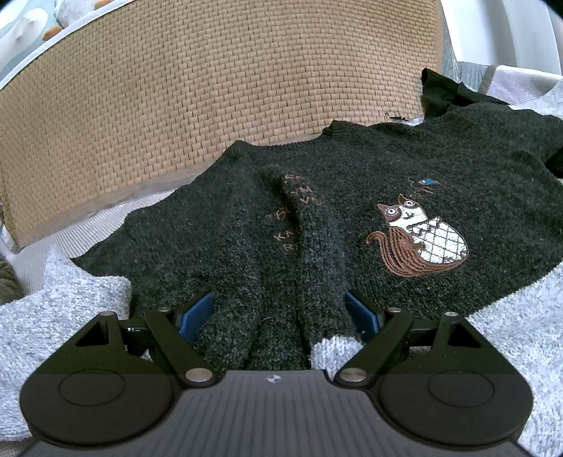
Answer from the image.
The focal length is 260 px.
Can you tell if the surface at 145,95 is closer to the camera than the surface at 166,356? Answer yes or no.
no
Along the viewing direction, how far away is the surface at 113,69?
34.4 cm
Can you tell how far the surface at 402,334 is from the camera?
8.3 cm
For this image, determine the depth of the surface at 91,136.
36.7 cm
